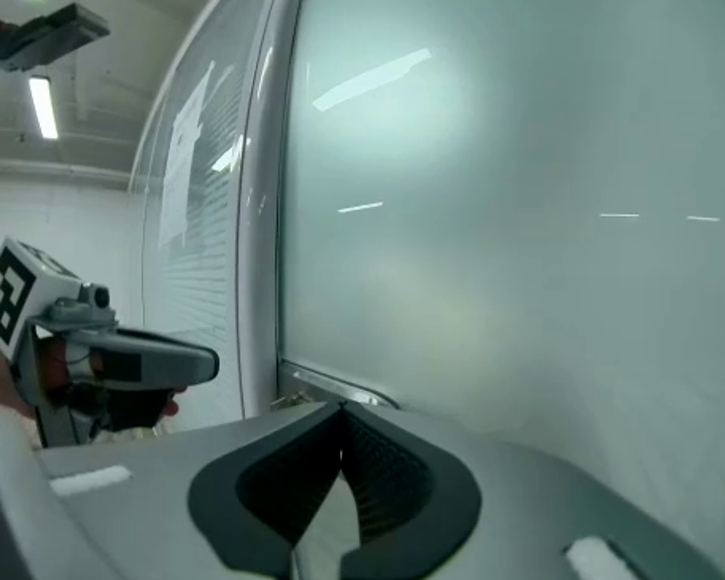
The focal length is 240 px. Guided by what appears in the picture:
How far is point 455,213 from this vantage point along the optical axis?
190 millimetres

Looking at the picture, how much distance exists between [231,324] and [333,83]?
350 mm

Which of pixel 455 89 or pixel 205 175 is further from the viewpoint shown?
pixel 205 175

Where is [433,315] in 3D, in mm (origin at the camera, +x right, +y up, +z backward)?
(61, -22, -204)

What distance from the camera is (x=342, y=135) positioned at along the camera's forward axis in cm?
25.0

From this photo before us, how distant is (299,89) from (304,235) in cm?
23.0

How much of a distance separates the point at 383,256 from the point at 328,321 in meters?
0.099

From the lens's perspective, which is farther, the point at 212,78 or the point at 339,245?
the point at 212,78

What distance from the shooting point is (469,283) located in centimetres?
18.7

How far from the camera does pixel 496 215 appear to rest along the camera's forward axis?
17.2 centimetres

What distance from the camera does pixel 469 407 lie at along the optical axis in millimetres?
186

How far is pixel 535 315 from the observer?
0.159 m

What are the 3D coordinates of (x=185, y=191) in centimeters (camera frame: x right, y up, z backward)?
(-40.9, 23.1, -45.1)

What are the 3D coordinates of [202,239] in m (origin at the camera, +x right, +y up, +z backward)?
(-0.298, 0.095, -0.390)

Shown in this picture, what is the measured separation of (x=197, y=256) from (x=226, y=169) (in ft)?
0.606

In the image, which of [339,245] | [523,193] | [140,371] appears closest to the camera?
[140,371]

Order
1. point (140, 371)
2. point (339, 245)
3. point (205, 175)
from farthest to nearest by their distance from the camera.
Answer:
point (205, 175), point (339, 245), point (140, 371)

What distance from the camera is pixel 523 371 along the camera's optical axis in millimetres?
164

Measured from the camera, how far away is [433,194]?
199mm

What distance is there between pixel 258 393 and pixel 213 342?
0.515 feet

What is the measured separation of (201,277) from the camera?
396 millimetres

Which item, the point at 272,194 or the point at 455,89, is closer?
the point at 455,89

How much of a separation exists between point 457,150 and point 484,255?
0.093 m
